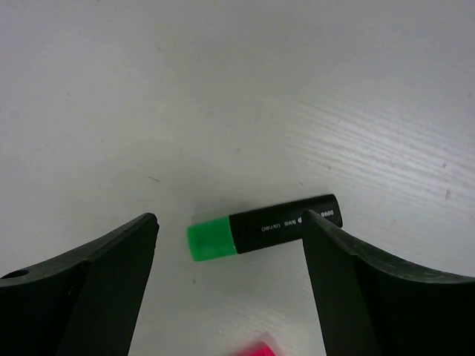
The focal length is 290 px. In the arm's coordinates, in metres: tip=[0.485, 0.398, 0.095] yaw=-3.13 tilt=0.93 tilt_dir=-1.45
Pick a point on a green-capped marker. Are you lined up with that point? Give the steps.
Green-capped marker: pixel (263, 228)
Spot straight below the gripper: (242, 212)
Offset right in the image ≈ 0.015 m
Offset up in the image ≈ -0.010 m
Image right, in the arm's axes = (cos(yaw), sin(yaw)) = (cos(-3.13), sin(-3.13)) = (-1.000, -0.012)
Image up, in the arm's axes = (-sin(yaw), cos(yaw)) = (0.012, -1.000)
Move = offset right × image right + offset up × image up = 0.015 × (-1.000, -0.012) + (-0.010) × (0.012, -1.000) = (-0.015, 0.010) m
Target = tip + move = (0.485, 0.398) + (-0.015, 0.010) = (0.470, 0.408) m
Distance to move = √((-0.015)² + 0.010²) = 0.018 m
Lined up (within 0.02 m)? 0.018 < 0.02, so yes
